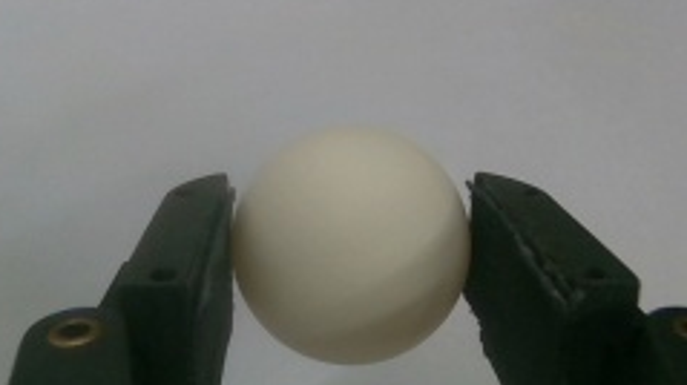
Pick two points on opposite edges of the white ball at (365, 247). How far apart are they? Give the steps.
Physical span ≈ 3.5 cm
Edges: (234, 247), (467, 247)
Span in pixels = 467 − 234 = 233 px
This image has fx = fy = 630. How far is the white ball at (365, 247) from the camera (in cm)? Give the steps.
Depth = focal length × physical span / span in pixels = 630 × 3.5 / 233 = 9.5 cm
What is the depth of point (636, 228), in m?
0.262
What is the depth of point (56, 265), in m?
0.209
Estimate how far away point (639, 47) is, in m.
0.333
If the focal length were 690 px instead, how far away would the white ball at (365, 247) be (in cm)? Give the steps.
Depth = focal length × physical span / span in pixels = 690 × 3.5 / 233 = 10.4 cm
